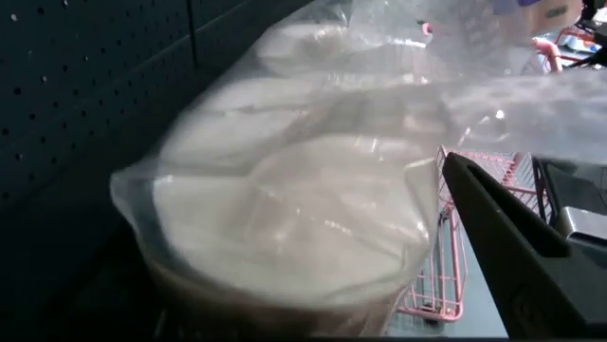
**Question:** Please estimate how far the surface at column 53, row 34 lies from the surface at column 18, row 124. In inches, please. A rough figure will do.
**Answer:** The distance is about 3 inches.

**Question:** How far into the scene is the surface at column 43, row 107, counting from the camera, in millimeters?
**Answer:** Close to 283 millimeters.

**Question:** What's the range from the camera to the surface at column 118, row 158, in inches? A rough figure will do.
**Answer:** Approximately 13 inches.

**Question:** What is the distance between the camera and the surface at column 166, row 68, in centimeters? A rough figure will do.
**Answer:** I'd say 44 centimeters.

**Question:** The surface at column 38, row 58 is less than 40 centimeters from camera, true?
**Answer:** yes

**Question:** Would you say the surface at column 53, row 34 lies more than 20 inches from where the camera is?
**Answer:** no

